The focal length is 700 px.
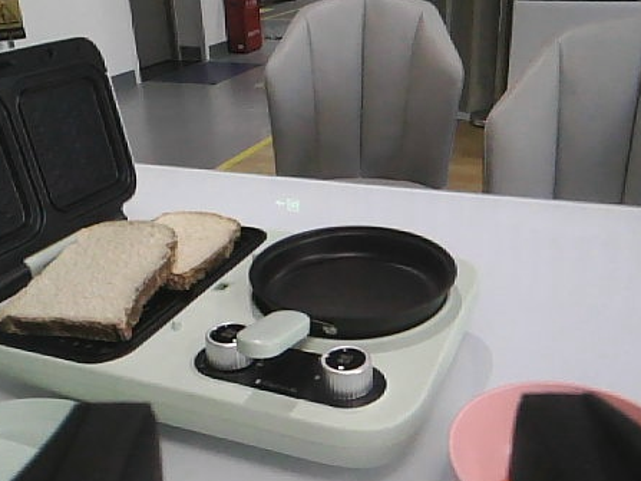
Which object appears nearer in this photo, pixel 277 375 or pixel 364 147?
pixel 277 375

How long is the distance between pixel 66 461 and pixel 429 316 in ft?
1.40

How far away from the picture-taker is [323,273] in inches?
23.61

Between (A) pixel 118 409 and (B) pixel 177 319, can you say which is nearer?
(A) pixel 118 409

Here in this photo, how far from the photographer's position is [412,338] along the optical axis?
0.49 m

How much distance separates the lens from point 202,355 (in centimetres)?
48.1

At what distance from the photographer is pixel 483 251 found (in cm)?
76.1

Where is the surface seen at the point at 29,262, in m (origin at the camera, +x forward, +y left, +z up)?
(0.600, 0.246, -0.018)

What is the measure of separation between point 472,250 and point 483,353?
0.20 meters

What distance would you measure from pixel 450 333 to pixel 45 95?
0.41m

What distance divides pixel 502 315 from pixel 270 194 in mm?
410

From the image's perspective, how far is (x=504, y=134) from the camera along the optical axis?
1254 mm

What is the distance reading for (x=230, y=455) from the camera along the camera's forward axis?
477 millimetres

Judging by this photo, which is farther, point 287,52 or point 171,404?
point 287,52

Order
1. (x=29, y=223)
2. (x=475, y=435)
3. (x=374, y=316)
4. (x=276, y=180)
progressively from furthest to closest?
1. (x=276, y=180)
2. (x=29, y=223)
3. (x=374, y=316)
4. (x=475, y=435)

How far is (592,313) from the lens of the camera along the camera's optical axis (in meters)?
0.64

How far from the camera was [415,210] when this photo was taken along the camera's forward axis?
87.7 cm

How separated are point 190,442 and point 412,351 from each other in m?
0.17

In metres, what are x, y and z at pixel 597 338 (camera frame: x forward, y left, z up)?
(0.599, -0.234, -0.083)

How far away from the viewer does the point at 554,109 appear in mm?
1276

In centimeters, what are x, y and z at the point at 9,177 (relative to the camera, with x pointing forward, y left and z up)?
(59.2, 25.9, 5.2)

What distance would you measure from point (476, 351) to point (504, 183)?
2.430 feet

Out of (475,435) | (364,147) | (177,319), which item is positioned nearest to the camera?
(475,435)
